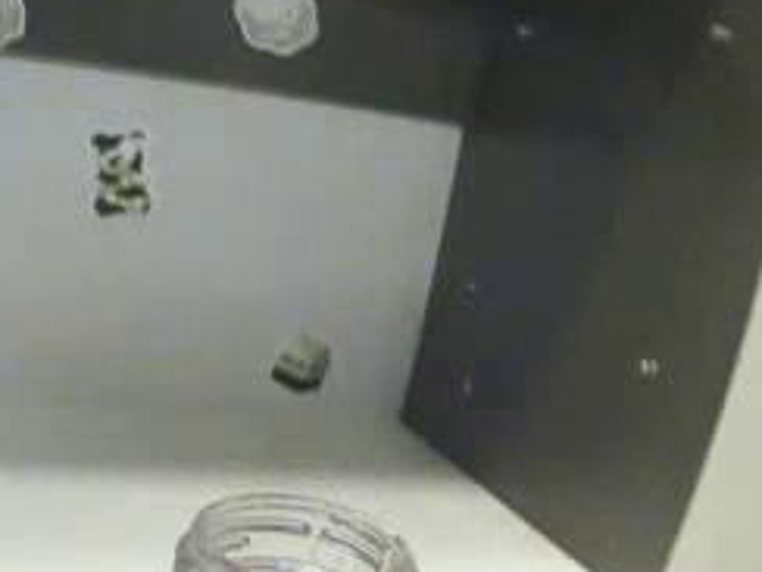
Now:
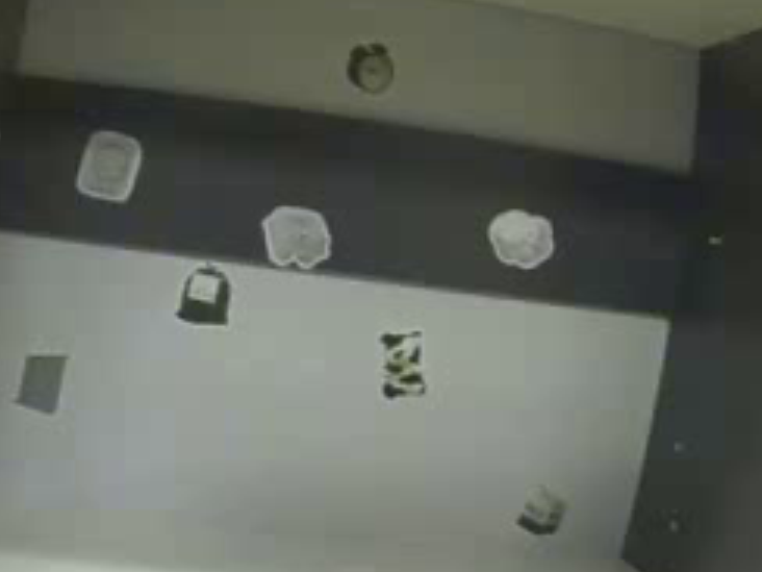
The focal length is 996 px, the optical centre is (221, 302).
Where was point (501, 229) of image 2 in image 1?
[250, 6]
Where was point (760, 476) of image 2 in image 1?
[587, 333]
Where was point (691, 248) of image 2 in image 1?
[493, 40]
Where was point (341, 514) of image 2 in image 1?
[45, 369]
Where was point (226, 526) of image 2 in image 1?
out of view
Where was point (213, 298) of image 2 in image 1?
out of view
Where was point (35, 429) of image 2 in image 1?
out of view
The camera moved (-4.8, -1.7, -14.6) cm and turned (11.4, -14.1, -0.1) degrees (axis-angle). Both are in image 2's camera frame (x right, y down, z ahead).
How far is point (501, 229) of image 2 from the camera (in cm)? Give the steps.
In image 1: (250, 6)
Lens distortion: too large to triangulate
Depth by eye ≈ 67.5 cm
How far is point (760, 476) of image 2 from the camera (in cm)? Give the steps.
In image 1: (587, 333)
Lens distortion: too large to triangulate
Depth by eye ≈ 51.5 cm
